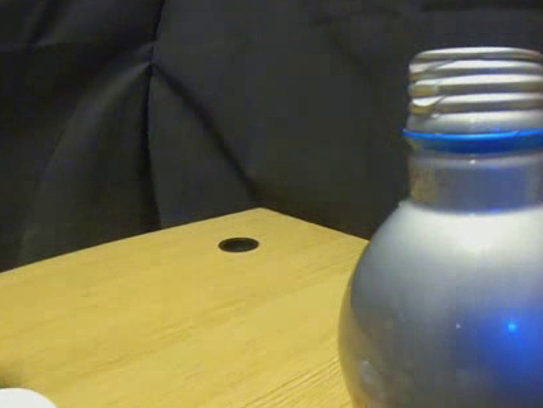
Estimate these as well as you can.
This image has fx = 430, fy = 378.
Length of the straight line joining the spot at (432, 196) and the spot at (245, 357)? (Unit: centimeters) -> 26.8 cm
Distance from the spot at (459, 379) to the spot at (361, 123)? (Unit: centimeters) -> 45.3 cm
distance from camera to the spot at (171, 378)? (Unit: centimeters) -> 28.2 cm
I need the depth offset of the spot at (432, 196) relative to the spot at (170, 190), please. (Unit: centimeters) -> -80.4 cm
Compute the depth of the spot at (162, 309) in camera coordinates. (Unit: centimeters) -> 39.3 cm
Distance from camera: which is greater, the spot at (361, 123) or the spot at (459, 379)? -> The spot at (361, 123)
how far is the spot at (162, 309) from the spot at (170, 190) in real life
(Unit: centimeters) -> 51.4 cm
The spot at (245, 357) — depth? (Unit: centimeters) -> 30.3 cm
